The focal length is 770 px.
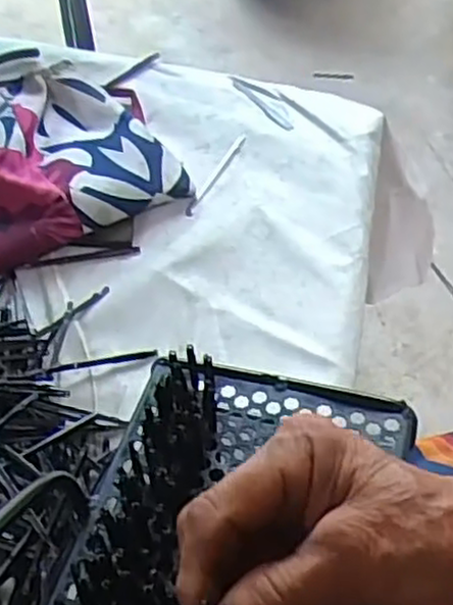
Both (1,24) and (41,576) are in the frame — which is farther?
(1,24)

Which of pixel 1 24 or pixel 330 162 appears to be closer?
pixel 330 162

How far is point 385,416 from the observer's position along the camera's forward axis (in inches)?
15.87

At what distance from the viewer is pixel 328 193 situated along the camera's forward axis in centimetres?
66.4

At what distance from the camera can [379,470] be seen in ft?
0.836

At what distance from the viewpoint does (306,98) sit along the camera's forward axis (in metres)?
0.761

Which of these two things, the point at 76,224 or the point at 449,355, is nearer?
the point at 76,224

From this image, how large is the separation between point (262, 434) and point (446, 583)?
17.7cm

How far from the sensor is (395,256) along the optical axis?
854 millimetres

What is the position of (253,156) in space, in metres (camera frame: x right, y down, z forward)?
(0.024, -0.128, 0.698)

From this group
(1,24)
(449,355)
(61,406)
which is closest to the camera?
(61,406)

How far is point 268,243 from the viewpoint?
61.9 cm

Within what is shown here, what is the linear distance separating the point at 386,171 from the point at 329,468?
57.1 centimetres

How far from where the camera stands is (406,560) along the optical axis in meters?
0.238

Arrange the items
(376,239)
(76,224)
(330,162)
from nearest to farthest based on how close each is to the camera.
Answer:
(76,224)
(330,162)
(376,239)

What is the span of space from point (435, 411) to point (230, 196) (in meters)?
0.708

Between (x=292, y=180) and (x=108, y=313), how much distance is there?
0.209 m

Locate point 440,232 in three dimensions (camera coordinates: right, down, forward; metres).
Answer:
(0.398, -0.129, 1.475)

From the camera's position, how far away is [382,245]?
32.85 inches

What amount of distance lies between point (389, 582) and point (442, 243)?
1.272 meters

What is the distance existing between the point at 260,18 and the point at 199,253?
1.830 m

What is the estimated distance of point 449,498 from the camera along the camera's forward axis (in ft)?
0.822

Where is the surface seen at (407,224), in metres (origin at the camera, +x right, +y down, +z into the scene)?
(0.194, -0.082, 0.847)
